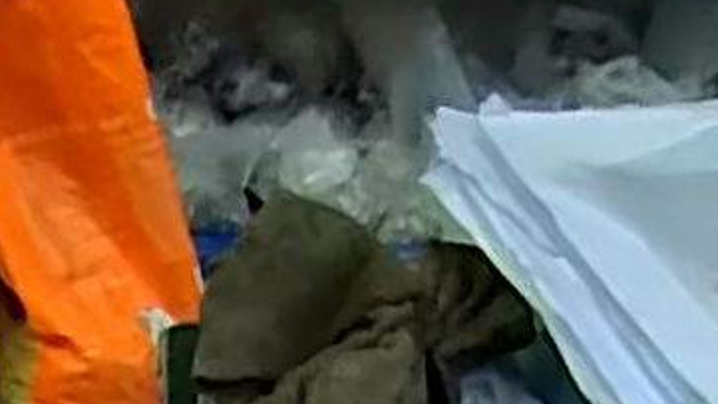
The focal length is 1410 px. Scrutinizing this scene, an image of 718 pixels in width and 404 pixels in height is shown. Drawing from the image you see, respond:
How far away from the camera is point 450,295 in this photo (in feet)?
1.42

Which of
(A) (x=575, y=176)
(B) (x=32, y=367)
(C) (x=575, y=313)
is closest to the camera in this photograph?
(C) (x=575, y=313)

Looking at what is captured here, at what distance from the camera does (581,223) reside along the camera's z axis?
385 millimetres

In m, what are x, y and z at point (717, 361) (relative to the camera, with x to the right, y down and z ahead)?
(0.083, 0.037, 0.326)

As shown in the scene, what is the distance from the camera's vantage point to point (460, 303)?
0.43 metres

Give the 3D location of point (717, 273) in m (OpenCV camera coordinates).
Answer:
(0.090, 0.018, 0.358)

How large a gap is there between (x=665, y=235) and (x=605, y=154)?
0.05 m

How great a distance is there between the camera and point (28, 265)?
1.95 metres

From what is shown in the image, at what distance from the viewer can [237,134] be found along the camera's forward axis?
2654 mm

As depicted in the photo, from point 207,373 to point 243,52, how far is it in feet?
7.21

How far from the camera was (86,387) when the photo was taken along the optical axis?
1746mm

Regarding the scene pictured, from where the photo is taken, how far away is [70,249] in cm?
191.4

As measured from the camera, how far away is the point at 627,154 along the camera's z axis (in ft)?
1.39

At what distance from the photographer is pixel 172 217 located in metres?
1.91

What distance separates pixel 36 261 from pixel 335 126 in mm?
707

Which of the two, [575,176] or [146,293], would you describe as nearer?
[575,176]

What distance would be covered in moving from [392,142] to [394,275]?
204.4cm

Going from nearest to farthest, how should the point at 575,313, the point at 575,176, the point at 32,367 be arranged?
the point at 575,313, the point at 575,176, the point at 32,367

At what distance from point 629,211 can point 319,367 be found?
0.317 ft

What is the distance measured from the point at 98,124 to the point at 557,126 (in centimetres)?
141.4

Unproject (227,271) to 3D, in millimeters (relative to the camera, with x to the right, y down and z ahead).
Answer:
(-38, 20, 404)

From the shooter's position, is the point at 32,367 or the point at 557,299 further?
the point at 32,367
